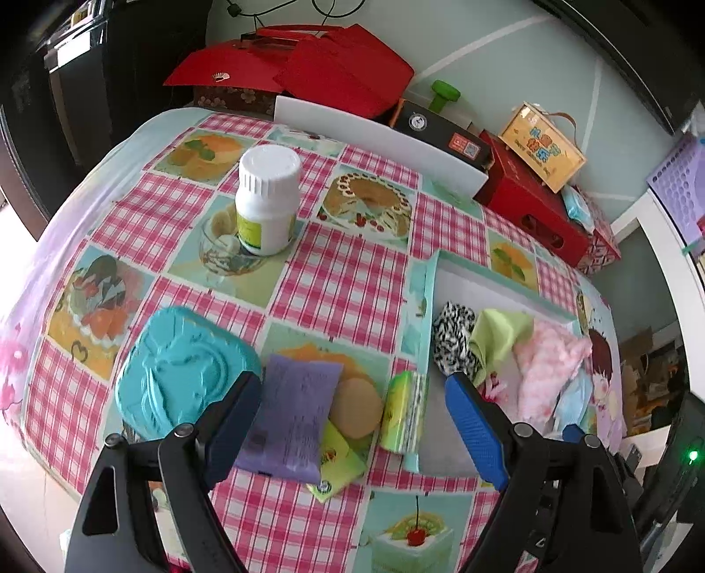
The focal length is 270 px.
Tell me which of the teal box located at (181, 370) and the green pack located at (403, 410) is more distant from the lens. the green pack
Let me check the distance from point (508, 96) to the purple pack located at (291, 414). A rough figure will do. 0.80 m
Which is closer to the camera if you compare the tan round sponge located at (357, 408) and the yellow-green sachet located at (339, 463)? the yellow-green sachet
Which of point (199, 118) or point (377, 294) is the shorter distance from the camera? point (377, 294)
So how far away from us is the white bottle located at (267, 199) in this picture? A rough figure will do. 0.19 m
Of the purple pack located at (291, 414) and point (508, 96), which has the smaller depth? the purple pack located at (291, 414)
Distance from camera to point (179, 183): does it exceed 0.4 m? no
